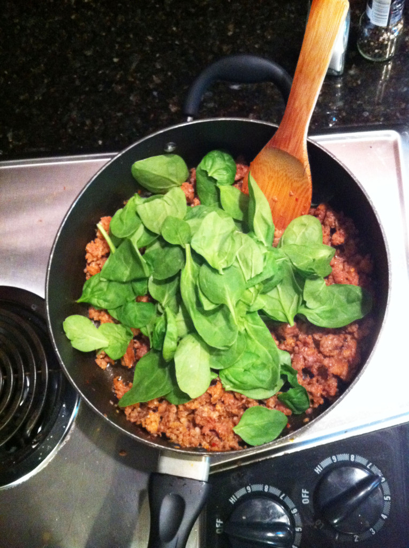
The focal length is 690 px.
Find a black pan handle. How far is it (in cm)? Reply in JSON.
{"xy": [237, 75], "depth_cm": 62.6}
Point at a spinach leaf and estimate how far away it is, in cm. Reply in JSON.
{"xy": [202, 318], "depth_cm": 57.9}
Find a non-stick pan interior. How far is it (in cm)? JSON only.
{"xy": [126, 184], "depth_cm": 65.5}
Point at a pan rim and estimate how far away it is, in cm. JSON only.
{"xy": [231, 451], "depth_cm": 55.1}
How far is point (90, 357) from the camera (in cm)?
63.3
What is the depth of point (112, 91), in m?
0.734
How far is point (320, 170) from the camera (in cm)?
63.5
